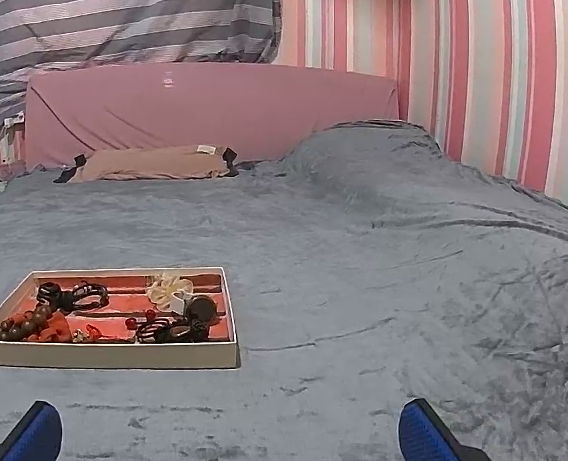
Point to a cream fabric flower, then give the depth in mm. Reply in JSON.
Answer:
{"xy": [168, 289], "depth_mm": 595}

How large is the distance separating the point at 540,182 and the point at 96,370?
56.09 inches

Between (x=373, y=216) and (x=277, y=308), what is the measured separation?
54.3 cm

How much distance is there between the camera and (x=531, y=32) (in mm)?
1187

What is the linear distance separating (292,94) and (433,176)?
101.9 cm

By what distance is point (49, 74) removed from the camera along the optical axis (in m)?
1.816

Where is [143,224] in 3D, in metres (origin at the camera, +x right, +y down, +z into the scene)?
(-0.353, -0.021, 1.001)

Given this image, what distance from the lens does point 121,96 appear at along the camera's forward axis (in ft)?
6.271

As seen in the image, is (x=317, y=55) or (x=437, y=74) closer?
(x=437, y=74)

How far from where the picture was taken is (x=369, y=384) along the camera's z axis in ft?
1.431

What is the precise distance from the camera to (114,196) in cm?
132.1

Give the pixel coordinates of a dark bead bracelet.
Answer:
(23, 324)

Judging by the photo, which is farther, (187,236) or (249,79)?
(249,79)

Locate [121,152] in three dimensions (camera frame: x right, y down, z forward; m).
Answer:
(-0.778, -0.401, 1.880)

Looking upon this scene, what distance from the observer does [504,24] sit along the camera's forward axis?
1.318 m

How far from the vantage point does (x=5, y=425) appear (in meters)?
0.301

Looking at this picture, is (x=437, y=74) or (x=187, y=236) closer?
(x=187, y=236)

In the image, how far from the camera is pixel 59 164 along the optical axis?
1878 mm

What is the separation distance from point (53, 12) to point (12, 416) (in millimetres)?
2113
